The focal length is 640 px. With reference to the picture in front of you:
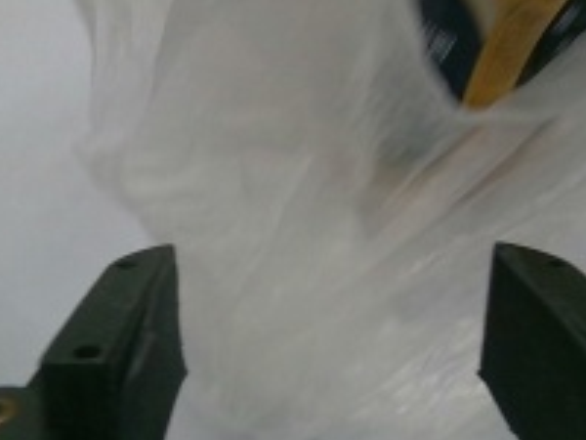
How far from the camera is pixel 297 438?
0.191m

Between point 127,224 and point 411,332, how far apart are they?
0.113m

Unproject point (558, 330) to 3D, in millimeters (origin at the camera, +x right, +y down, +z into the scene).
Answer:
(33, 14, 79)

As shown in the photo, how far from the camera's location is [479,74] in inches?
8.59

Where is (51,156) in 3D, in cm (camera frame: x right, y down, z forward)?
(-10.1, -2.6, 26.3)

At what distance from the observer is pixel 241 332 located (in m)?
0.204

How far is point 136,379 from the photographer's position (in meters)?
0.075

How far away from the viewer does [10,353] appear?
19.3 cm

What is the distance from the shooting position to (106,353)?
69mm

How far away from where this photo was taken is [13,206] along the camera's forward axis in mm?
237

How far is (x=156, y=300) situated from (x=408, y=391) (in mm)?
140

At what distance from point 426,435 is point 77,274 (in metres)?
0.130

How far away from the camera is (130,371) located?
0.244 feet

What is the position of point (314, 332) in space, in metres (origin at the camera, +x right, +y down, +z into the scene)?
(0.007, 0.038, 0.210)

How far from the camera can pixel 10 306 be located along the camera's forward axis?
205 millimetres
